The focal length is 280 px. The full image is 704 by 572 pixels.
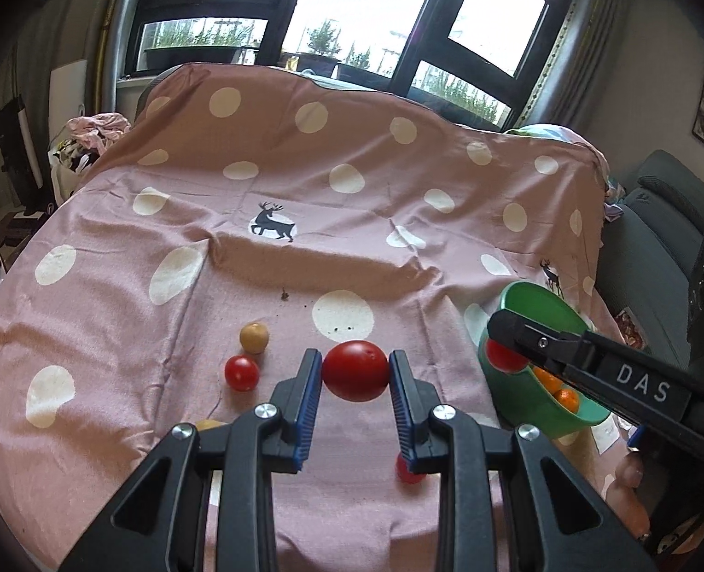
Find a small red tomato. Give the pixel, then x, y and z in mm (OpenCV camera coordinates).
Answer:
(241,373), at (-86, 67, 200)

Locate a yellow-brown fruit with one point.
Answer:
(254, 337)

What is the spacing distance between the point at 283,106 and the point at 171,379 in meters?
0.533

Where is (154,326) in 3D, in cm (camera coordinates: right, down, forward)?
(-17.5, 3.5, 20.4)

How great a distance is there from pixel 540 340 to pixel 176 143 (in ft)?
2.124

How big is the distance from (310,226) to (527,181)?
55.2cm

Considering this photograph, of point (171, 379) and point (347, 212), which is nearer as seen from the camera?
point (171, 379)

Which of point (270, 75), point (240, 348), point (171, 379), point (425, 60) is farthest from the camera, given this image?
point (425, 60)

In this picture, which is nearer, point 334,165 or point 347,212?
point 347,212

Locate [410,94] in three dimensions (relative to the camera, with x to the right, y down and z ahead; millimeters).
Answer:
(274, -910, 1099)

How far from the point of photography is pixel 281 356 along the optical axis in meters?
0.247

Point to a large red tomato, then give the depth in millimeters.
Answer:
(355,370), 109 millimeters

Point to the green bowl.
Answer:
(537, 303)

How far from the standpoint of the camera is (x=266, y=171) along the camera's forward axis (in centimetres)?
48.4

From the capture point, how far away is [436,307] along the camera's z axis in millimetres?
315

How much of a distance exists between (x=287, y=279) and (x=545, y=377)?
328mm

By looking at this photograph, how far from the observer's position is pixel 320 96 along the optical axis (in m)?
0.491

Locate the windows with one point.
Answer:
(339, 27)

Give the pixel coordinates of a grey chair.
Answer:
(666, 243)

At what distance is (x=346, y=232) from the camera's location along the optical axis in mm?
418

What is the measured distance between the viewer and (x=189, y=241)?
0.922 ft

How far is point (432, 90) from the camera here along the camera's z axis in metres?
1.109

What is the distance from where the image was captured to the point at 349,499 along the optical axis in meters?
0.166
